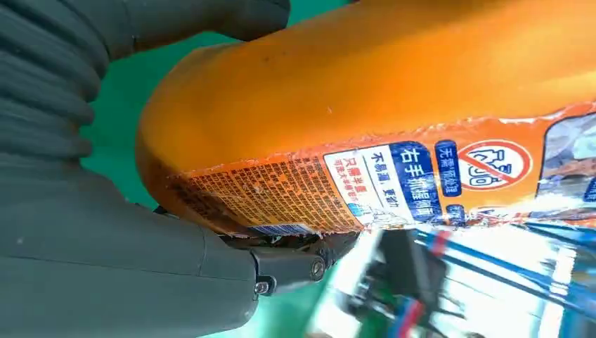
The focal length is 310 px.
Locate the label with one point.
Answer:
(393,183)

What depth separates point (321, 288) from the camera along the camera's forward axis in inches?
26.73

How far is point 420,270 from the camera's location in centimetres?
93.4
